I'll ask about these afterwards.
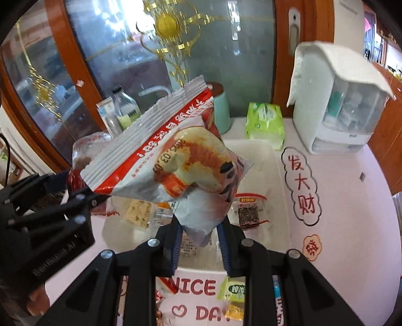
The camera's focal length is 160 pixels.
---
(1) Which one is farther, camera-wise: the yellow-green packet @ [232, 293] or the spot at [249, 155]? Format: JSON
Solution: {"answer": "spot at [249, 155]"}
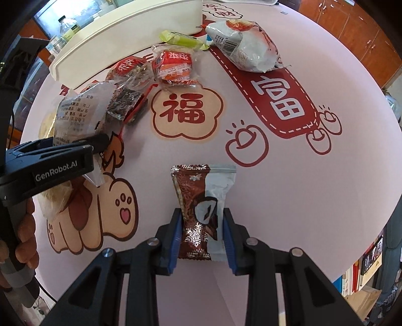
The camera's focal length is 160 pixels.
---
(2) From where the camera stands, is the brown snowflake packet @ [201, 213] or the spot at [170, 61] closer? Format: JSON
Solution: {"answer": "brown snowflake packet @ [201, 213]"}
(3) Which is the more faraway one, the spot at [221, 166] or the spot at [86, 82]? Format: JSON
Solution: {"answer": "spot at [86, 82]"}
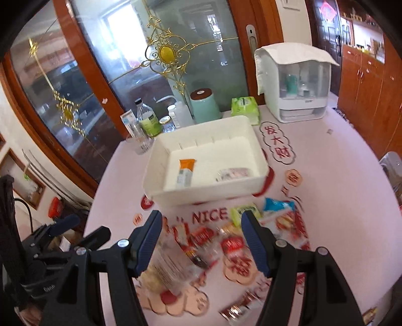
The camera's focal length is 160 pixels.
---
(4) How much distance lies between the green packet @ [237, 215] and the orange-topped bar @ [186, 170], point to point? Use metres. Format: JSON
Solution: {"answer_m": 0.213}
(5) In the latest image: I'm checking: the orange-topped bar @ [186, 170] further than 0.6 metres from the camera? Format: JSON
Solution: {"answer": false}
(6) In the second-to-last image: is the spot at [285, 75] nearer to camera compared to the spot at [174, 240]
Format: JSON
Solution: {"answer": false}
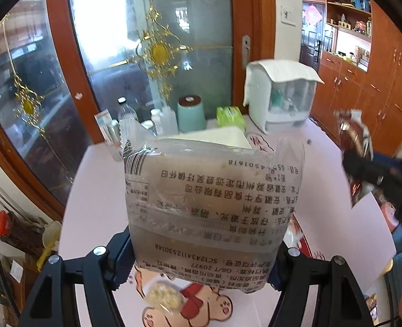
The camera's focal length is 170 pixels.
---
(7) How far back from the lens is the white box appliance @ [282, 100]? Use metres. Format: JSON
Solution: {"answer_m": 0.583}
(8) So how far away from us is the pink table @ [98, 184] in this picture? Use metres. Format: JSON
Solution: {"answer_m": 0.530}
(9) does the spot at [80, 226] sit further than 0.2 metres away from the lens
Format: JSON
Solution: {"answer": true}
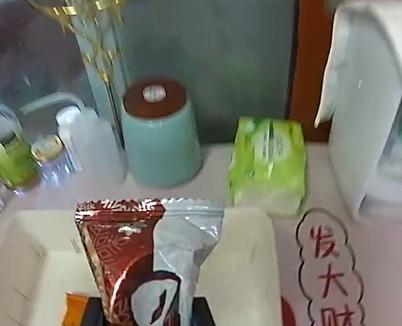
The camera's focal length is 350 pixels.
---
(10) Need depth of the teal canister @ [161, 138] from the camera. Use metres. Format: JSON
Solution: {"answer_m": 0.455}
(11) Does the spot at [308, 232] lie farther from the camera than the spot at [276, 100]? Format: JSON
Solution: {"answer": false}
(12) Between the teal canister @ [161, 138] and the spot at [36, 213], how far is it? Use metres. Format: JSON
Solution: {"answer_m": 0.186}
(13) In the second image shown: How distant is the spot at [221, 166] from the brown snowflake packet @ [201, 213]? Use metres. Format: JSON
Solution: {"answer_m": 0.038}
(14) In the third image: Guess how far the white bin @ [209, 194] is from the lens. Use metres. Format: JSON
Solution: {"answer_m": 0.365}
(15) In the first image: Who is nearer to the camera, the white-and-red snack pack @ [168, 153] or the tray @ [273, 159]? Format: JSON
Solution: {"answer": "white-and-red snack pack"}
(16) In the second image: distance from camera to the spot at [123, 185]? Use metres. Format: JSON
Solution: {"answer_m": 0.144}
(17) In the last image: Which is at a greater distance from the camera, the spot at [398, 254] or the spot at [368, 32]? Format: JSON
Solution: {"answer": "spot at [398, 254]"}
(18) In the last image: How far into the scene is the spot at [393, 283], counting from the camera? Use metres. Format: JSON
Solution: {"answer_m": 0.393}
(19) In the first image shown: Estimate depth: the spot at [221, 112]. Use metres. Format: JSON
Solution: {"answer_m": 0.399}
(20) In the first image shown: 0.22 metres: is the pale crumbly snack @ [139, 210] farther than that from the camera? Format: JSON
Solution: {"answer": true}
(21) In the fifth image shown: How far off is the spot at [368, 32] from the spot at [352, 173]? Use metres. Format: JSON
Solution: {"answer_m": 0.183}
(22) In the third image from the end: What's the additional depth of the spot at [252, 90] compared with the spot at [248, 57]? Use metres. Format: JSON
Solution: {"answer_m": 0.115}
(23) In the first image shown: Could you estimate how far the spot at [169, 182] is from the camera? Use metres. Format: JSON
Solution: {"answer_m": 0.075}
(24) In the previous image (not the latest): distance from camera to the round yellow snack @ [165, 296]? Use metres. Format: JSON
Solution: {"answer_m": 0.271}
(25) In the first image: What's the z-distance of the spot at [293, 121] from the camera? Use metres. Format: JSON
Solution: {"answer_m": 0.421}
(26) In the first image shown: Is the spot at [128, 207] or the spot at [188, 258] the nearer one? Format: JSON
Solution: {"answer": "spot at [188, 258]"}
